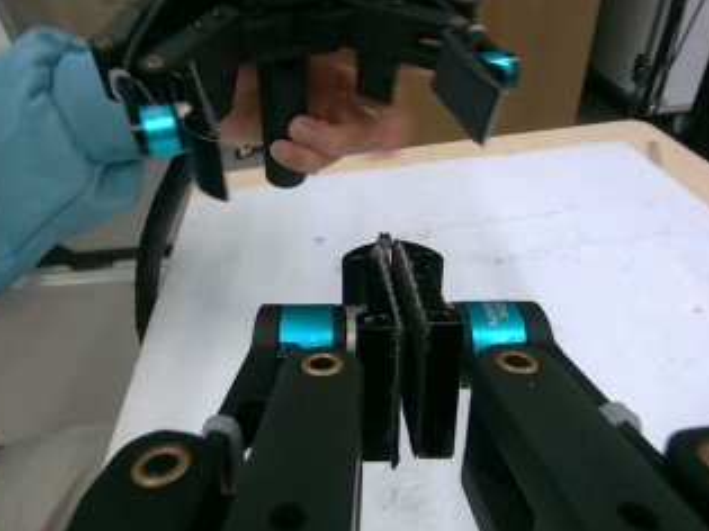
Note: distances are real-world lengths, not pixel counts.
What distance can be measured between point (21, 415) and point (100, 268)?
1.824 feet

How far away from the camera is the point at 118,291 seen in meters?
1.50

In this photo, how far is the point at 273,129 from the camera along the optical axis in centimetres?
24.8

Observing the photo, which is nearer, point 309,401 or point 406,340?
point 309,401

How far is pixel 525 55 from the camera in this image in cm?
183.3

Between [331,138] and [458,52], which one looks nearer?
[458,52]

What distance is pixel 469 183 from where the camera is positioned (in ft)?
1.72

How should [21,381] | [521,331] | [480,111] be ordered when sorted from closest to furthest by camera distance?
[521,331], [480,111], [21,381]

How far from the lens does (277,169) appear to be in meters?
0.27

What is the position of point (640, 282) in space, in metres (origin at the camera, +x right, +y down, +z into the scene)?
(0.221, 0.013, 0.385)

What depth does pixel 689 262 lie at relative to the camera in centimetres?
39.9

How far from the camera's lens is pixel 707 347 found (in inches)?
13.01

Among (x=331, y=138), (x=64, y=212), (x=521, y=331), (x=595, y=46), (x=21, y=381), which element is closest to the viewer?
(x=521, y=331)

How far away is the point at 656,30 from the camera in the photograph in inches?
72.43

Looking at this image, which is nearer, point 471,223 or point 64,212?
point 64,212

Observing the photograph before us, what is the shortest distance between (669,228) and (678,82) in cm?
173.6

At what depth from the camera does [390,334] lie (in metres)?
0.08

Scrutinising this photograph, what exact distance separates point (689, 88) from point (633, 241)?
5.920 ft

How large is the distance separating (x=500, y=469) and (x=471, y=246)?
1.249 ft

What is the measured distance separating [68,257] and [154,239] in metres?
1.40

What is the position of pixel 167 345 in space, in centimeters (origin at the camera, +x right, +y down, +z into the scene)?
(-14.5, 6.2, 37.2)

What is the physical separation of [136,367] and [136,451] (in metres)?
0.34

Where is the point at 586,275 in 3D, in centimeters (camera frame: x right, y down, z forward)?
(18.4, 0.8, 39.6)
